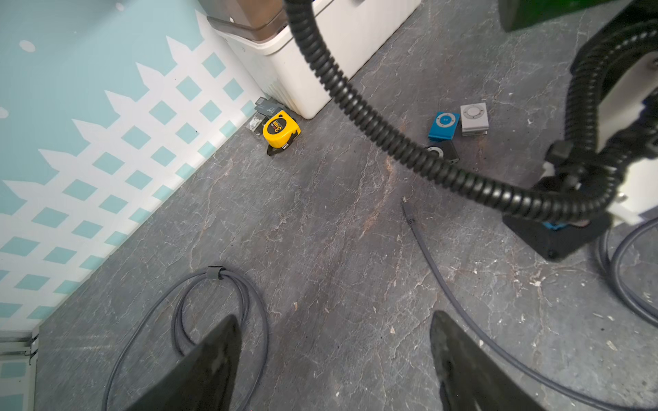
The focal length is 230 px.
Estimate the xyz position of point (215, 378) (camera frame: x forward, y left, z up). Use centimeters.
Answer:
(8.1, 4.1, -5.9)

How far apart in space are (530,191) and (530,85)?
308 millimetres

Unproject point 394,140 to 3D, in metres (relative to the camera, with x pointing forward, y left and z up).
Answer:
(0.092, -0.025, 0.022)

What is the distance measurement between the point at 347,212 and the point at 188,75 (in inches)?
14.34

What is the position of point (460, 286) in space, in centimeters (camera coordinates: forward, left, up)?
(22.5, -12.6, -8.0)

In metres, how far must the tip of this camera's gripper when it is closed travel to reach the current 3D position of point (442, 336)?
0.04

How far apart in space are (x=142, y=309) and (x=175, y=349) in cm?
10.3

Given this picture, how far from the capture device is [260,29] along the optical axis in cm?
27.3

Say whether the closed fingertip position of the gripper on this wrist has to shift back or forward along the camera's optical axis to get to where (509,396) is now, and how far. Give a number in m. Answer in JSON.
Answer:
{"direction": "back", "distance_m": 0.038}

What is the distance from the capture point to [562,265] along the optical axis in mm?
206

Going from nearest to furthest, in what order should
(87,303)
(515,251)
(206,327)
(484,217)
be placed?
(515,251) < (484,217) < (206,327) < (87,303)

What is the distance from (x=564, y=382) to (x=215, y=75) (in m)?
0.58

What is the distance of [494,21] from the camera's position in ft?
1.17

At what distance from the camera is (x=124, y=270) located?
1.299 ft

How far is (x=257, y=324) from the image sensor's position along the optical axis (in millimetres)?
278

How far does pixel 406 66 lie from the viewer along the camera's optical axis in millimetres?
377

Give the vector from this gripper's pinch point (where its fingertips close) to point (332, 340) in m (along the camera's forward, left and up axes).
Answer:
(0.147, 0.000, -0.089)

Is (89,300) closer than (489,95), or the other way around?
(489,95)

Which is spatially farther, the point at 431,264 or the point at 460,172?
the point at 431,264

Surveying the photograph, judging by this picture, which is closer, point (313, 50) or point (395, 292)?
point (313, 50)

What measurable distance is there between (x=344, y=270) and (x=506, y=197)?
0.21 metres

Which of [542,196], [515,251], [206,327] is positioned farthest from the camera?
[206,327]

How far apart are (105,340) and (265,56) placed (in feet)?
1.49

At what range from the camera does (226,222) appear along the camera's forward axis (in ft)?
1.20

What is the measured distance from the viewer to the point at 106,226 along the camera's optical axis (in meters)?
0.44

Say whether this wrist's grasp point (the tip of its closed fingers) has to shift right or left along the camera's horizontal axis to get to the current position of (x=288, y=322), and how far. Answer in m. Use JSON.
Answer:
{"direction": "left", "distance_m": 0.051}

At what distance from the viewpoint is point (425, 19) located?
413 millimetres
